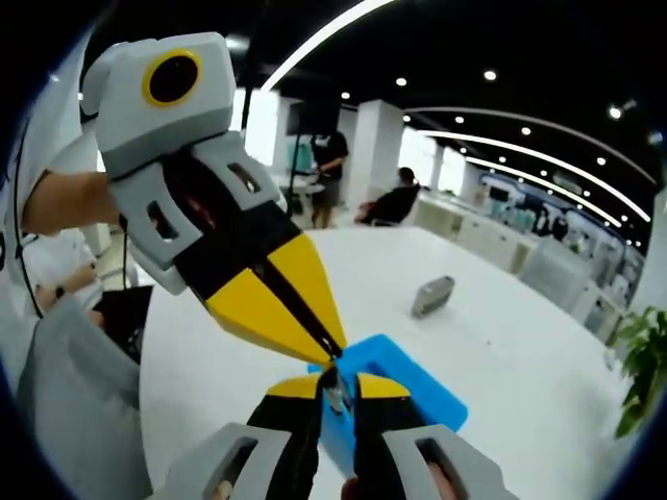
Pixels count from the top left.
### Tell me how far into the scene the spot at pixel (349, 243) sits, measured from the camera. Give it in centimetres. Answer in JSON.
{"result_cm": 74.5}

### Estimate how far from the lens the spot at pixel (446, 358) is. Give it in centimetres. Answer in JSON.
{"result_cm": 32.2}

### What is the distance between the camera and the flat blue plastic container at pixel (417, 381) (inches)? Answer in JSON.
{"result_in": 9.5}

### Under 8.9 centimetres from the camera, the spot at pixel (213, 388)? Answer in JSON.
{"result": false}

